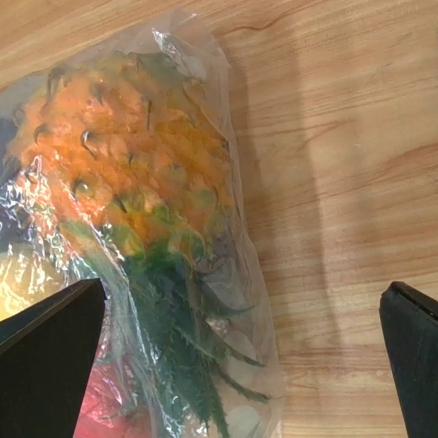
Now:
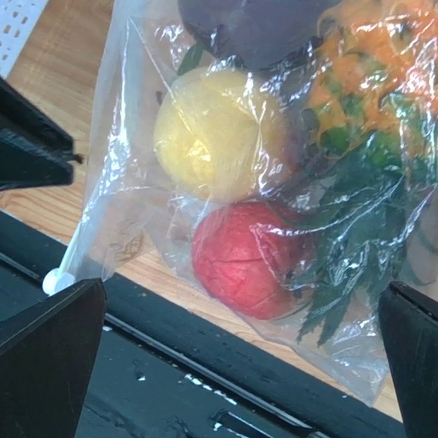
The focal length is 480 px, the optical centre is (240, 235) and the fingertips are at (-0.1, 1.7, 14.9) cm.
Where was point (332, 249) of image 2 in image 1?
[146, 357]
